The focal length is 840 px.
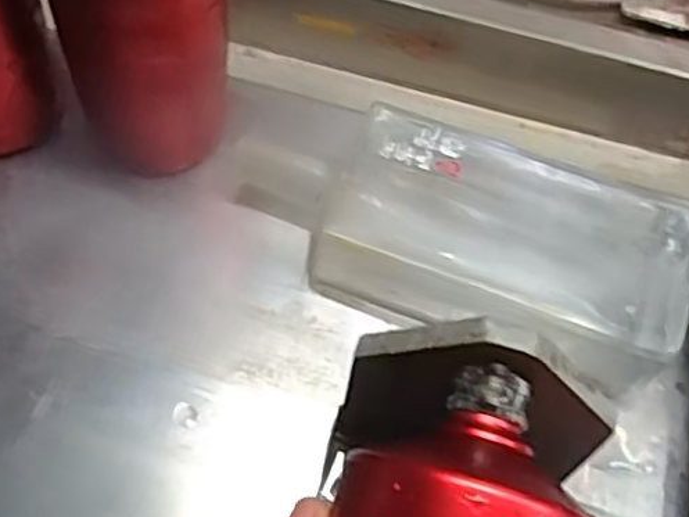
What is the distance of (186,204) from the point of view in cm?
45.3

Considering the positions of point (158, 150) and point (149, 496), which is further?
point (158, 150)

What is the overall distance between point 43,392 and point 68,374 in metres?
0.014

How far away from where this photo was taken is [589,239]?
0.408m

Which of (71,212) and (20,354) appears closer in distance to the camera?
(20,354)

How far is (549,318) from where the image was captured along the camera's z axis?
396 millimetres

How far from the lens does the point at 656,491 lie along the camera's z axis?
387mm

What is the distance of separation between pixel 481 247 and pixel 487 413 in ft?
0.463

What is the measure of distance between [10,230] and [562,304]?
0.284 m

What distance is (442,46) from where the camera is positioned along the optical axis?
51.9cm

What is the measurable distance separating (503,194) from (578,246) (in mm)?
44

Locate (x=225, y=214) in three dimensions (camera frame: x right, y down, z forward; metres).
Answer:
(-0.064, -0.024, 0.451)

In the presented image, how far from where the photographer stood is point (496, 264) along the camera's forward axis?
0.404 m

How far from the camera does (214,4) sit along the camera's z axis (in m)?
0.388

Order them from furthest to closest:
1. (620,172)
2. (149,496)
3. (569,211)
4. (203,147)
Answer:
(620,172)
(203,147)
(569,211)
(149,496)

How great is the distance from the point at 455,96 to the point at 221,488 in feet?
0.969

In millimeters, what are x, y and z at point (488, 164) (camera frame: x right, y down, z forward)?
(72, -47, 421)

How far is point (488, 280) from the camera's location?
401mm

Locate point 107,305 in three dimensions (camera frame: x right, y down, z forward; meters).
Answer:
(-0.120, 0.024, 0.421)

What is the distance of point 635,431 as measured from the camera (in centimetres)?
40.5

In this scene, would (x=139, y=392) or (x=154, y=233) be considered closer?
(x=139, y=392)

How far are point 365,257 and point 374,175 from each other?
0.134 ft

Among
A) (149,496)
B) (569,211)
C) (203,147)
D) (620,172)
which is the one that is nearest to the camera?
(149,496)
